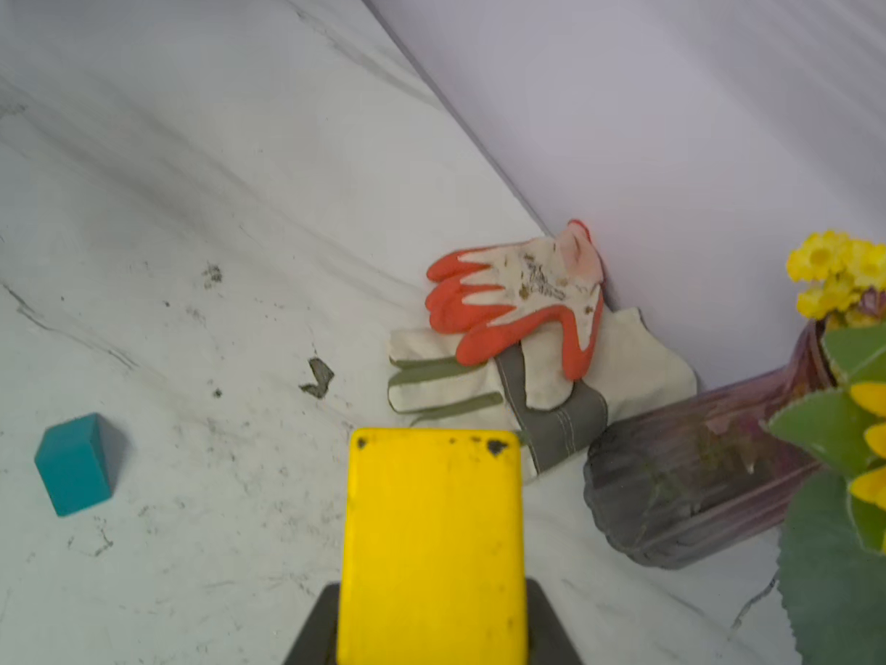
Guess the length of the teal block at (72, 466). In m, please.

0.053

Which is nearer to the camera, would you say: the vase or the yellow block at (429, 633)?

yellow block

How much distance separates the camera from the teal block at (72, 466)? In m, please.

0.298

